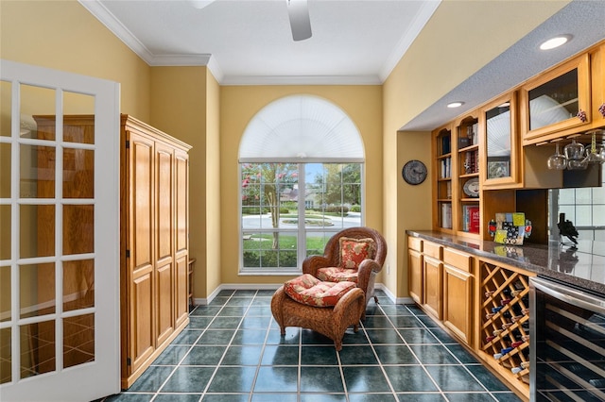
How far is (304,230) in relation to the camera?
4.77 meters

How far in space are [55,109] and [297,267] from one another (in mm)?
3536

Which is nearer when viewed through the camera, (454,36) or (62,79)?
(62,79)

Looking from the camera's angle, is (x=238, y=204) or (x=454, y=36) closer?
(x=454, y=36)

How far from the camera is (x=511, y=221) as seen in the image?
8.98 feet

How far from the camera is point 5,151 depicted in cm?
188

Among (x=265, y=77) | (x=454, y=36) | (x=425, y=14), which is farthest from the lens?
(x=265, y=77)

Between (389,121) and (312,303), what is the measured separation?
2.74m

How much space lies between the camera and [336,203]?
4.77 meters

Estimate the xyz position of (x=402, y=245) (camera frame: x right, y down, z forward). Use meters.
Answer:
(1.28, 0.58, 3.98)

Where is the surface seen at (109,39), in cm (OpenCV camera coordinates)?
(-197, -165, 315)

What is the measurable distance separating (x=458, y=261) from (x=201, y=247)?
9.71ft

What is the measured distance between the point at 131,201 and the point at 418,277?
3.09 metres

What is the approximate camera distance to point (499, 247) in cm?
252

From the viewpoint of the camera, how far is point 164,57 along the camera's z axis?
12.9 feet

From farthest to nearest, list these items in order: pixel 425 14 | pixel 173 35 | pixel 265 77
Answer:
pixel 265 77, pixel 173 35, pixel 425 14

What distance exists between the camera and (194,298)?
3.96 m

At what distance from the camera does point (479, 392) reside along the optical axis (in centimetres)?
217

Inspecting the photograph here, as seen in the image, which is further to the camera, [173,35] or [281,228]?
[281,228]

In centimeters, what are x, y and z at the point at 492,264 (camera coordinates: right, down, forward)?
(146, 49, 236)

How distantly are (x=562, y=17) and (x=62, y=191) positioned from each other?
120 inches

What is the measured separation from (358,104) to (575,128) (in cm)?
301

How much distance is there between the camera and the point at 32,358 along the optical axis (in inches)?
76.9
